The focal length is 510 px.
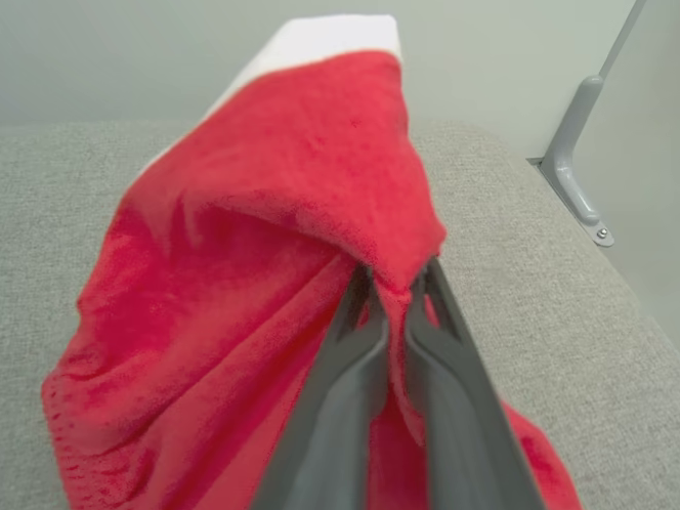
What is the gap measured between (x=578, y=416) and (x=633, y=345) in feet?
0.20

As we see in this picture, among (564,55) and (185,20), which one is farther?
(564,55)

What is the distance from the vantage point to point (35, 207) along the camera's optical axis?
26.6 centimetres

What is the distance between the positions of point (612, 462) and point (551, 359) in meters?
0.05

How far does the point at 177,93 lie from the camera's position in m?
0.63

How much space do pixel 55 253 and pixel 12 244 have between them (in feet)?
0.07

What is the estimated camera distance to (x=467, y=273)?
27.9 cm

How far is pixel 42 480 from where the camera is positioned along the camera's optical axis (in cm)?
18.5

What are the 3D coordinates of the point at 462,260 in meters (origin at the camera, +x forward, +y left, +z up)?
(0.287, -0.070, -0.003)

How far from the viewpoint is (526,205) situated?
0.33 m

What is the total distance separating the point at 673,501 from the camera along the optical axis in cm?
21.1

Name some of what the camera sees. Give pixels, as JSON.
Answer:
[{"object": "garment", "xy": [255, 267]}]

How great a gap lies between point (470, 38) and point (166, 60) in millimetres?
397

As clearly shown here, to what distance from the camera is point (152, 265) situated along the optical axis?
0.15 m

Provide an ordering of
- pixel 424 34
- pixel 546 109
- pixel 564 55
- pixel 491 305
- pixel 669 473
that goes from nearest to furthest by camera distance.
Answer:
1. pixel 669 473
2. pixel 491 305
3. pixel 424 34
4. pixel 564 55
5. pixel 546 109

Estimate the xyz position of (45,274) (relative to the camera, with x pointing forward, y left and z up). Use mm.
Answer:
(240, 134, -9)

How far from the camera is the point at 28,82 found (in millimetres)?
578
